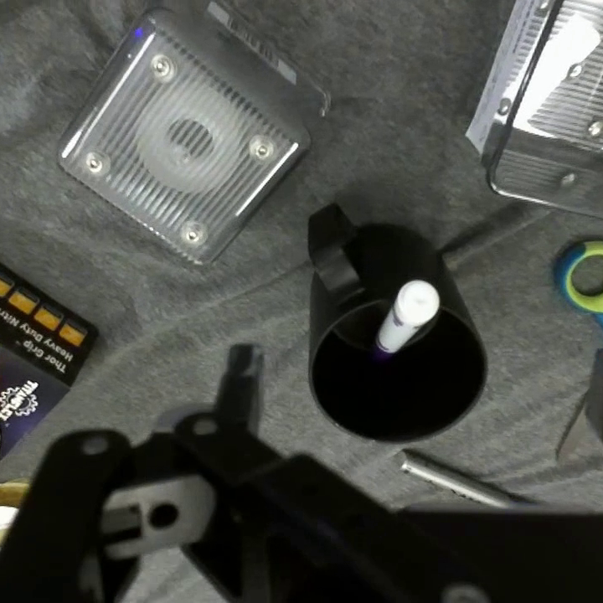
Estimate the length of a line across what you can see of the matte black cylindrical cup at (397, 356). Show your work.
Physical size ≈ 12.8 cm
Endpoints: (396, 225), (398, 443)
Size in pixels = √((398 − 396)² + (443 − 225)²) = 218 px
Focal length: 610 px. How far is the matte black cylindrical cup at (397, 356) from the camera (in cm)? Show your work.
Distance = focal length × physical size ÷ size in pixels = 610 × 12.8 ÷ 218 = 35.8 cm
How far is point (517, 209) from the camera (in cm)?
36.7
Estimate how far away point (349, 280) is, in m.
0.289
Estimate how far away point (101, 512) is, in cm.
9.4
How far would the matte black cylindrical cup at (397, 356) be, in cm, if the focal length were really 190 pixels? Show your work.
Distance = focal length × physical size ÷ size in pixels = 190 × 12.8 ÷ 218 = 11.2 cm
